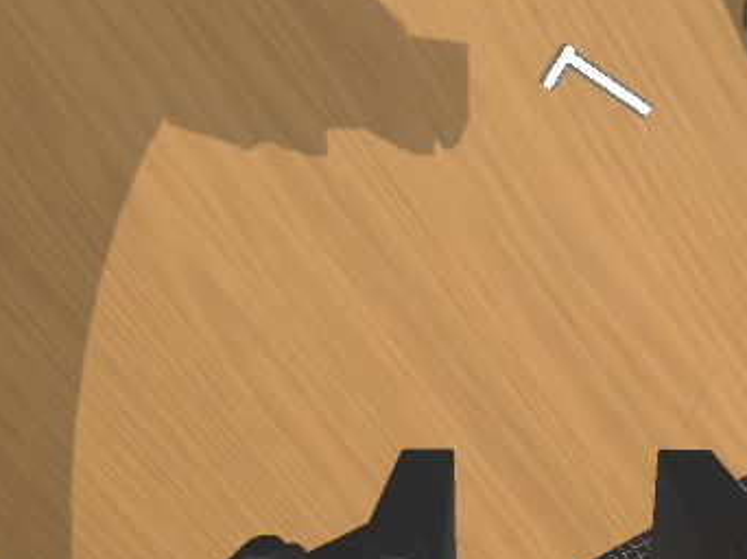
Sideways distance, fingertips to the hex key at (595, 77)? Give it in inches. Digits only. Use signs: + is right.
+1.4

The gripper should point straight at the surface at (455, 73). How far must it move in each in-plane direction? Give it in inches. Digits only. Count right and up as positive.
(-1.0, +2.8)

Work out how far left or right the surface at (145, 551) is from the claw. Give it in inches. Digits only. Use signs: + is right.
-7.9

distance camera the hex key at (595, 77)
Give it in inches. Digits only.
13.0

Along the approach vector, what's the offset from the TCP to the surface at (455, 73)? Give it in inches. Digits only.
10.0

